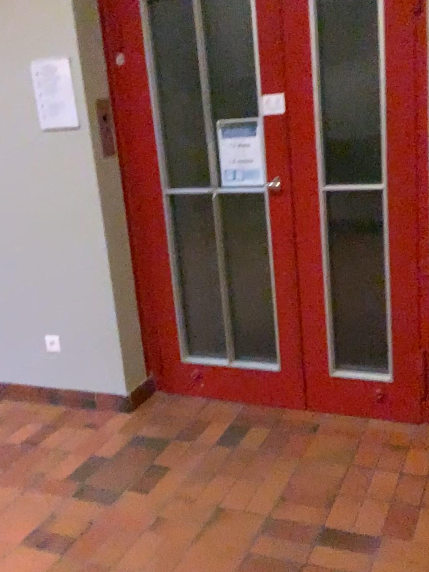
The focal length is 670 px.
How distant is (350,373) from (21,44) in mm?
2136

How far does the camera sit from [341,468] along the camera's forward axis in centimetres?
271

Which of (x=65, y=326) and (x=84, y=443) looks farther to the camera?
(x=65, y=326)

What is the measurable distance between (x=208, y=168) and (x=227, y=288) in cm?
59

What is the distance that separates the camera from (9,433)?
3.31 meters

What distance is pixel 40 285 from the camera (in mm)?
3449

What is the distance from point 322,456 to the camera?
111 inches

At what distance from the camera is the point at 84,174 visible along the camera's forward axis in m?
3.12

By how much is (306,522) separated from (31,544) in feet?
3.21

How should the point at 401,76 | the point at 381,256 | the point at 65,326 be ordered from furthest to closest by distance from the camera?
the point at 65,326 → the point at 381,256 → the point at 401,76

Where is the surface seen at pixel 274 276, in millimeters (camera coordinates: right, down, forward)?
(277, -47, 3087)

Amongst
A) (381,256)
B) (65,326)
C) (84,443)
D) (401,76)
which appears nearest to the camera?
(401,76)

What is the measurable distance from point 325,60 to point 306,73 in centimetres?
9

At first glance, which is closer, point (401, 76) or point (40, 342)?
point (401, 76)

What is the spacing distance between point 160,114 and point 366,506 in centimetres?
252

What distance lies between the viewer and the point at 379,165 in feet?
8.98

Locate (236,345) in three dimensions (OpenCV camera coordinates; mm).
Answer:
(110, 293, 3330)

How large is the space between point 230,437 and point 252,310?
23.8 inches

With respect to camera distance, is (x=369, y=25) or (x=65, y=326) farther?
(x=65, y=326)

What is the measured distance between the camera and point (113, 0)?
3.04 meters

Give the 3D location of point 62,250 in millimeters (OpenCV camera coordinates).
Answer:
(-742, -174, 3322)

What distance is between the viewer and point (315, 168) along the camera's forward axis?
286cm

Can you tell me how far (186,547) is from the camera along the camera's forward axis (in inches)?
92.1
